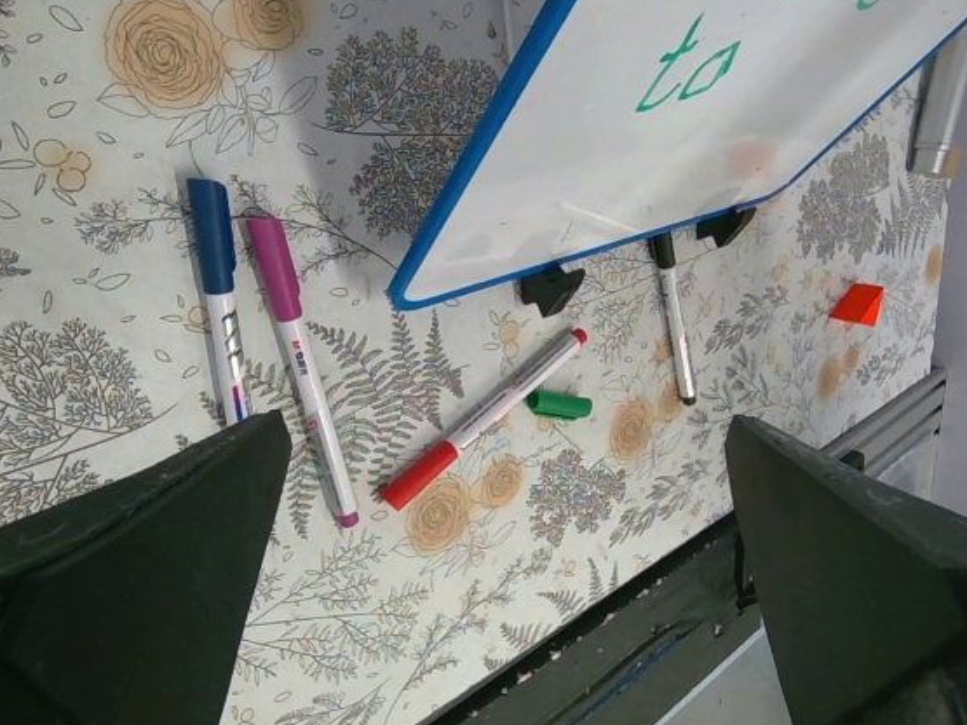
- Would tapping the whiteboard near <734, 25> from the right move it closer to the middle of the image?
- Yes
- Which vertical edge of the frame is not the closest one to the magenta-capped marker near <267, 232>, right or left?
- Right
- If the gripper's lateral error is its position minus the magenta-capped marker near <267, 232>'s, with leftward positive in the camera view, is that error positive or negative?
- Negative
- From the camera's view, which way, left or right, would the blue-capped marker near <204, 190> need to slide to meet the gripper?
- Right
